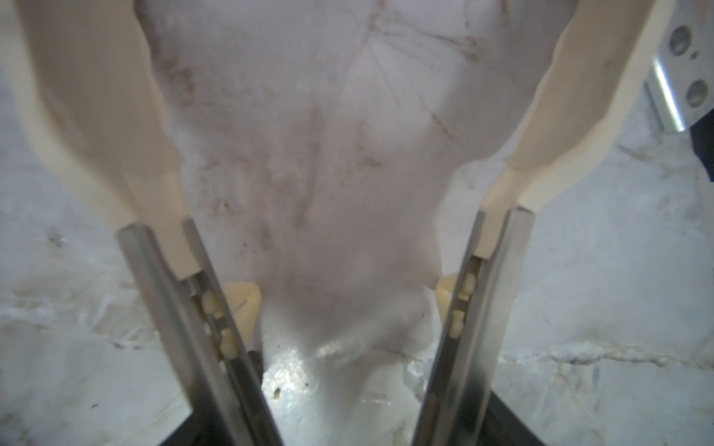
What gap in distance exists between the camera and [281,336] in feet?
0.316

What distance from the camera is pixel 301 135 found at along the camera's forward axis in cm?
8.4

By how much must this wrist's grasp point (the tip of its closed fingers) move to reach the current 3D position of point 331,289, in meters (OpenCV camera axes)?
(-0.007, -0.026, 0.001)

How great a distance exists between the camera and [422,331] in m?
0.104

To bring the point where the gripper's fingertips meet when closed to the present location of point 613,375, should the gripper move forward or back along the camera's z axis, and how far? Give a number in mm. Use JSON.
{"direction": "forward", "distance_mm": 27}

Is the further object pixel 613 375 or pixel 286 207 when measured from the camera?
pixel 613 375

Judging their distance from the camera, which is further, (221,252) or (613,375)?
(613,375)

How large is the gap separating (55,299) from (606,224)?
210 mm

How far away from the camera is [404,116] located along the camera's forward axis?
0.286 ft

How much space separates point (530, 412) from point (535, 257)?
0.073 m

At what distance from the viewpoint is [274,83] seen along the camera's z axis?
0.263 ft

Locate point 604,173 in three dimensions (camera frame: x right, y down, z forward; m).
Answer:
(0.102, -0.018, 0.100)

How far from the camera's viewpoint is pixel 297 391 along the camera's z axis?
10.2 cm

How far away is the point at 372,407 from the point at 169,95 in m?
0.133

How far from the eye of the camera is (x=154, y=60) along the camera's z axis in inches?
2.96

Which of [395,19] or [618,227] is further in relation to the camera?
[618,227]

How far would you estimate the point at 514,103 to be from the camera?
0.091 m

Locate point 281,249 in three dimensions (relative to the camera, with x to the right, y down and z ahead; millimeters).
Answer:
(-25, 10, 90)

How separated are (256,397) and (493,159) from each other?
0.339 feet

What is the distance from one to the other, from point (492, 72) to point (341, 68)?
53 mm

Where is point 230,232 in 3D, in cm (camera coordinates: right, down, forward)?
(-4.2, 0.4, 8.7)

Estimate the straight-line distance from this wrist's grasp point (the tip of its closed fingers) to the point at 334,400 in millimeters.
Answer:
23

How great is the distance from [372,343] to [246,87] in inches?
3.89

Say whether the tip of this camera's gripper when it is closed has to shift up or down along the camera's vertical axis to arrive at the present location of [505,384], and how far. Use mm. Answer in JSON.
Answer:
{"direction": "down", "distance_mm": 20}

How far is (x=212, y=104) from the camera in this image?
79 mm
